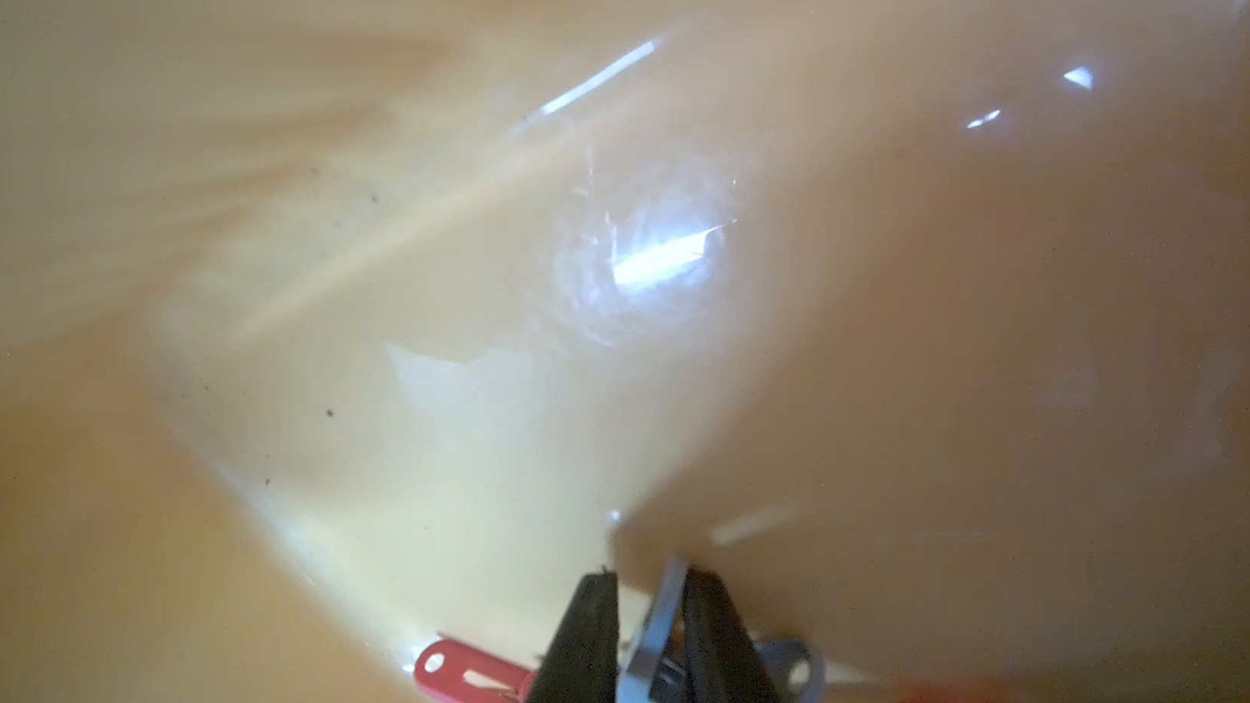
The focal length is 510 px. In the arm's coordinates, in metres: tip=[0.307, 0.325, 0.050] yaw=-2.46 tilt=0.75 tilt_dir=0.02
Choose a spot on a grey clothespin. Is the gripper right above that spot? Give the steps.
Grey clothespin: pixel (655, 651)
Where the gripper would land: (651, 607)
Gap right in the picture: about 0.003 m
Gap up in the picture: about -0.006 m
Picture right, in the arm's axes = (cos(yaw), sin(yaw)) = (cos(-2.46), sin(-2.46)) = (-0.777, -0.630)
Picture up, in the arm's axes = (-sin(yaw), cos(yaw)) = (0.630, -0.777)
Move = gap right * picture right + gap up * picture up = 0.003 * (-0.777, -0.630) + (-0.006) * (0.630, -0.777) = (-0.006, 0.003) m
Goal = tip + move = (0.307, 0.325) + (-0.006, 0.003) = (0.301, 0.328) m
Length of the move = sqrt((-0.006)^2 + 0.003^2) = 0.007 m
Lined up (within 0.02 m)? 0.007 < 0.02, so yes
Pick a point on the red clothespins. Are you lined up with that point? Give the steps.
Red clothespins: pixel (470, 666)
Where the gripper would land: (651, 607)
Gap right in the picture: about -0.057 m
Gap up in the picture: about -0.034 m
Picture right, in the arm's axes = (cos(yaw), sin(yaw)) = (cos(-2.46), sin(-2.46)) = (-0.777, -0.630)
Picture up, in the arm's axes = (-sin(yaw), cos(yaw)) = (0.630, -0.777)
Move = gap right * picture right + gap up * picture up = -0.057 * (-0.777, -0.630) + (-0.034) * (0.630, -0.777) = (0.023, 0.062) m
Goal = tip + move = (0.307, 0.325) + (0.023, 0.062) = (0.330, 0.387) m
Length of the move = sqrt(0.023^2 + 0.062^2) = 0.066 m
Lined up (within 0.02 m)? 0.066 >= 0.02, so no
